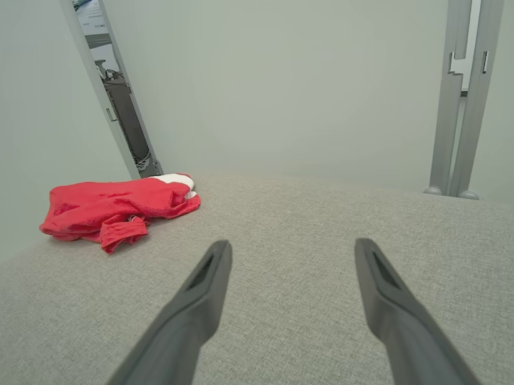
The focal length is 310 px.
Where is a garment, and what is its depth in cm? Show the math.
Location: (102, 213)
Endpoints: (43, 222), (197, 207)
Span in pixels = √((197 − 43)² + (222 − 207)²) = 155 px
True span ≈ 20.7 cm
Distance = focal length × true span / span in pixels = 310 × 20.7 / 155 = 41.4 cm
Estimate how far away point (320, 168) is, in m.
0.813
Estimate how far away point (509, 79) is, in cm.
51.7
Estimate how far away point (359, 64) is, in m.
0.637
